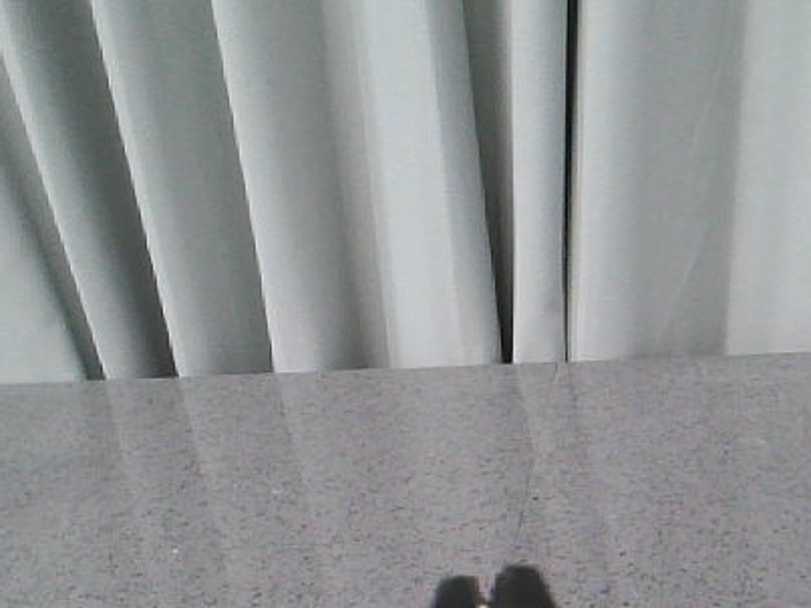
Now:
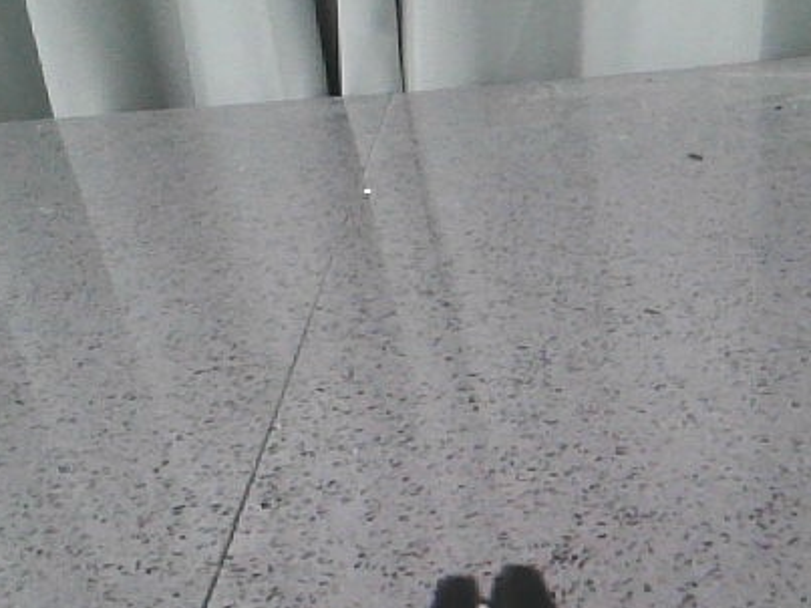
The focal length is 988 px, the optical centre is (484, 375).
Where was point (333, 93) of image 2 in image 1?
[506, 361]
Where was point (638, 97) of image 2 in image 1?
[777, 389]
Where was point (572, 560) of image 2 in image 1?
out of view
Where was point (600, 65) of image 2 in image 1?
[743, 343]
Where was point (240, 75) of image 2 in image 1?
[429, 344]
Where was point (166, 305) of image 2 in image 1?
out of view
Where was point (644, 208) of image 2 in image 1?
[777, 539]
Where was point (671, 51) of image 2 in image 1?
[809, 334]
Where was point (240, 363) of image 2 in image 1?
out of view
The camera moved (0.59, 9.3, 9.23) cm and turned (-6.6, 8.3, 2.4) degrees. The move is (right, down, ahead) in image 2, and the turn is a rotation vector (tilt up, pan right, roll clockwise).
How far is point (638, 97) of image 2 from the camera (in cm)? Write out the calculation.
In image 1: (777, 389)
Lens distortion: small
With the camera's turn undone = (777, 389) rotated by (6.6, -8.3, -2.4) degrees = (626, 267)
Disparity in y = 267 - 97 = 170 px
Pixels from centre = 267 - 375 = -108 px
Depth = (focal length * move down - pixels from centre * move ahead) / disparity = (988 * 9.3 - (-108) * 9.23) / 170 = (9188.4 - (-996.84)) / 170 = 10185.24 / 170 = 59.9 cm
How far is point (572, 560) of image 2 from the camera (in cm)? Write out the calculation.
In image 1: out of view, so can't triangulate
Depth ≈ 23.4 cm
